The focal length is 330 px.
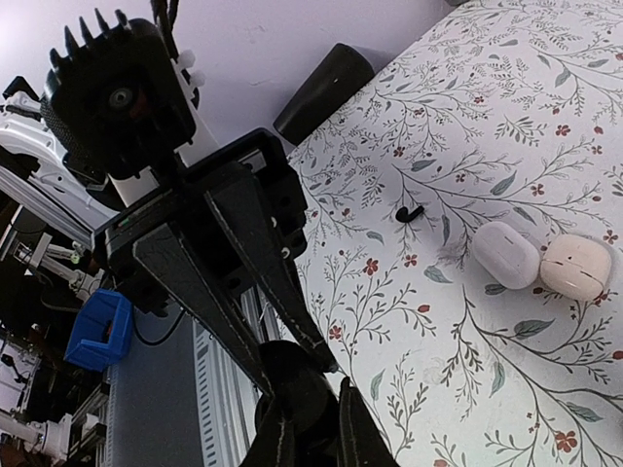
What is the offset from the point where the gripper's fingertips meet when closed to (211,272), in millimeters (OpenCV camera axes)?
(-38, -37, 23)

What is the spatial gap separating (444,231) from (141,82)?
28.7 centimetres

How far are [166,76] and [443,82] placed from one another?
0.449 m

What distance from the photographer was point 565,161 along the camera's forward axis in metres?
0.242

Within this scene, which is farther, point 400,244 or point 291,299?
point 400,244

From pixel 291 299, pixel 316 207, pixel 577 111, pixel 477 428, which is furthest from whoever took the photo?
pixel 316 207

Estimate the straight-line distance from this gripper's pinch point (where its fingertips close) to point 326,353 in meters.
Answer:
0.017

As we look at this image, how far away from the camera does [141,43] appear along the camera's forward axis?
0.070 m

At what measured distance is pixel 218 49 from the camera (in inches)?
21.47

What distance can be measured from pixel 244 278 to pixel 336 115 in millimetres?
491

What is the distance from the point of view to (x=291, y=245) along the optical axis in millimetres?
171

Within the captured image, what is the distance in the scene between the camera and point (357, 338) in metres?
0.303

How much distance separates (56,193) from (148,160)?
0.681 m

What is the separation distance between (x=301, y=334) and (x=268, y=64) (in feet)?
1.989

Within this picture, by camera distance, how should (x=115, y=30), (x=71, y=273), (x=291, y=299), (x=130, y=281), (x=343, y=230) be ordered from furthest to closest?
(x=71, y=273) > (x=343, y=230) > (x=130, y=281) > (x=291, y=299) > (x=115, y=30)

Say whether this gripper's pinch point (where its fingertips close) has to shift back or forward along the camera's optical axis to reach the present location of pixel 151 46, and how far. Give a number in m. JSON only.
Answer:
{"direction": "back", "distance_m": 0.021}

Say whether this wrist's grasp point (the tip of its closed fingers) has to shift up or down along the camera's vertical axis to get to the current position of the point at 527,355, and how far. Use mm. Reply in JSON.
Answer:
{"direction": "down", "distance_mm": 37}

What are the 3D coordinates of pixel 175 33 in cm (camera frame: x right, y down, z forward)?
(-25.3, -36.4, 50.2)

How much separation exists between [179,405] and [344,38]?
0.720 metres

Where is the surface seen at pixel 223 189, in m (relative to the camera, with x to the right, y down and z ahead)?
(-0.036, -0.017, 0.129)

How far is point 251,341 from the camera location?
4.17 inches

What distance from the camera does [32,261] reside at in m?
0.674

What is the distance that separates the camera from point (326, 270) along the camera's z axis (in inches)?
15.04

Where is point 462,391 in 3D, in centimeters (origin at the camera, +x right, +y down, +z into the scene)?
(11.2, 12.0, 21.1)

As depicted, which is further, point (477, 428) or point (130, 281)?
point (477, 428)

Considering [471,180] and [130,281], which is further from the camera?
[471,180]

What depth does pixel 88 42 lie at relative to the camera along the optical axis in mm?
61
